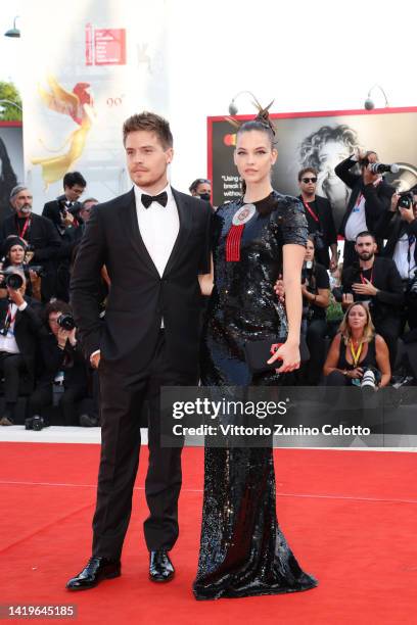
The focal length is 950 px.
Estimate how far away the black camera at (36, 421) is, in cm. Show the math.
Opposite edges: (24, 423), (46, 423)
Real size: about 15.5 cm
Size in the image = 46 - 24 = 22 px
Distance = focal length * real size / size in the image = 950 * 15.5 / 22 = 669.3 cm
